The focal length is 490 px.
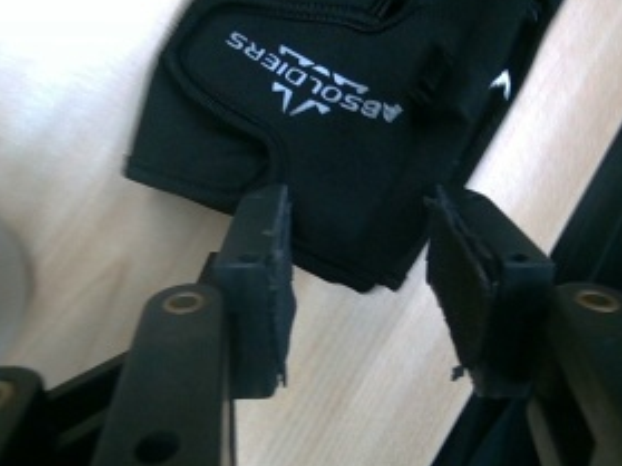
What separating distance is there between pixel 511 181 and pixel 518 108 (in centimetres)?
2.7

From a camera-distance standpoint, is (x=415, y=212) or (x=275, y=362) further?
(x=415, y=212)

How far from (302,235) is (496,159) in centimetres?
7.8

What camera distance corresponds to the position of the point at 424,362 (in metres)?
0.17

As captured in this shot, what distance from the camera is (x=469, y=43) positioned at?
0.495 feet

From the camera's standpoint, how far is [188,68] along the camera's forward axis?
0.479 ft

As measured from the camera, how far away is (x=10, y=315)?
13.4cm

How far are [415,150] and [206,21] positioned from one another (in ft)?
0.25

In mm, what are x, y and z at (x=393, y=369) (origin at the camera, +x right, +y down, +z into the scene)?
(29, 47, 167)

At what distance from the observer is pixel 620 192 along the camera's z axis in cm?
20.6

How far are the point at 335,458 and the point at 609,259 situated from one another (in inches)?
5.71

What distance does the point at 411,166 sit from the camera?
0.494 ft

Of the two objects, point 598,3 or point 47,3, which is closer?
point 47,3

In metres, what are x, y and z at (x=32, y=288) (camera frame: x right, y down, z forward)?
(-0.085, 0.017, 0.150)

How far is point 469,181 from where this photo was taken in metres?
0.17

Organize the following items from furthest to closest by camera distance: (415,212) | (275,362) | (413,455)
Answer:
(413,455)
(415,212)
(275,362)

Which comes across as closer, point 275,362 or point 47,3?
point 275,362

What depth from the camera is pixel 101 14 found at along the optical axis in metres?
0.15

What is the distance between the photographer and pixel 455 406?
0.562 feet

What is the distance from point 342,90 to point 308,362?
8.9 centimetres

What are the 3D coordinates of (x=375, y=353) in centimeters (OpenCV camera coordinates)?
(2.2, 4.2, 16.6)

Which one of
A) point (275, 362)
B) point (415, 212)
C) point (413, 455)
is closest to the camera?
point (275, 362)

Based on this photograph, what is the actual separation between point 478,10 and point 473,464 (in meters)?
0.20
